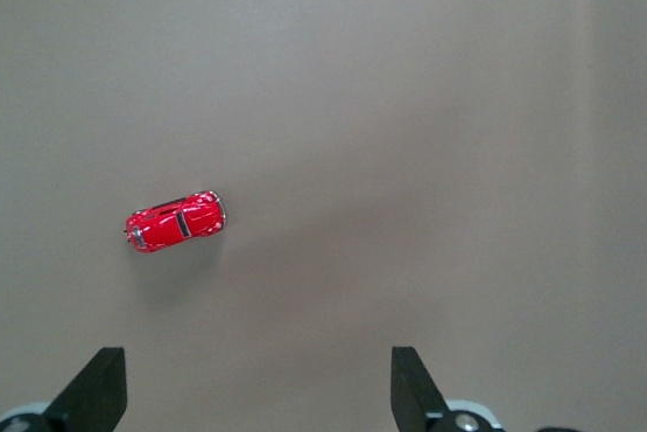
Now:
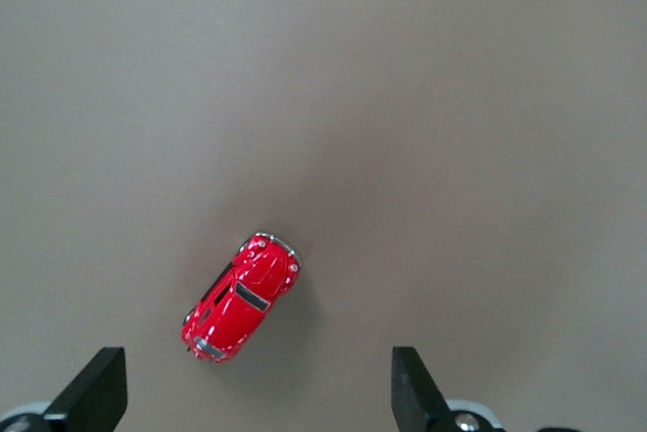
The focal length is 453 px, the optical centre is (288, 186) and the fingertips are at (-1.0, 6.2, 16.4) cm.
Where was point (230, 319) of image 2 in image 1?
[162, 229]
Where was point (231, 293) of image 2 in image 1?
[173, 214]
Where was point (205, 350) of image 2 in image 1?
[136, 238]
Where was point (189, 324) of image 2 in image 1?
[136, 216]
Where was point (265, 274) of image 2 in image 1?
[199, 217]
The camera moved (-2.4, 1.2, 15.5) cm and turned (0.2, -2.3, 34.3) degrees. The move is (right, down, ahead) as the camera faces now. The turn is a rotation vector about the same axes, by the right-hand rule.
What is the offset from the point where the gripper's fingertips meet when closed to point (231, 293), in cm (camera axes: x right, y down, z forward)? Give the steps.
Same point in image 1: (173, 214)
Lens distortion: small
With the camera's turn undone = (173, 214) rotated by (-0.2, 2.3, -34.3) degrees = (227, 269)
Shift in y = 269 - 293 = -24 px
Pixels from centre = 269 - 186 = 83 px
Depth = (focal length · move down - pixels from centre · move ahead) / shift = (453 · 1.2 - 83 · 15.5) / (-24) = (543.6 - 1286.5) / (-24) = -742.9 / (-24) = 31.0 cm
Right of the camera = (x - centre x) · depth / focal length = (231 - 288) · 31.0 / 453 = -3.9 cm
Down from the camera = (y - centre y) · depth / focal length = (293 - 186) · 31.0 / 453 = 7.3 cm
From the fingertips = (right, down, depth) - fingertips = (-3.9, 7.3, 31.0) - (-1.0, 6.2, 16.4) = (-2.9, 1.1, 14.6) cm
Is that point where the fingertips would close? no
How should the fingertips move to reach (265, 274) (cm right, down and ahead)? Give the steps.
Same point in image 1: (199, 217)
Lens distortion: small, but the shift is too small to rely on once the turn is undone
Depth by eye ≈ 32.4 cm
Right of the camera = (x - centre x) · depth / focal length = (265 - 288) · 32.4 / 453 = -1.6 cm
Down from the camera = (y - centre y) · depth / focal length = (274 - 186) · 32.4 / 453 = 6.3 cm
From the fingertips = (right, down, depth) - fingertips = (-1.6, 6.3, 32.4) - (-1.0, 6.2, 16.4) = (-0.6, 0.1, 16.0) cm
Is that point where the fingertips would close? no
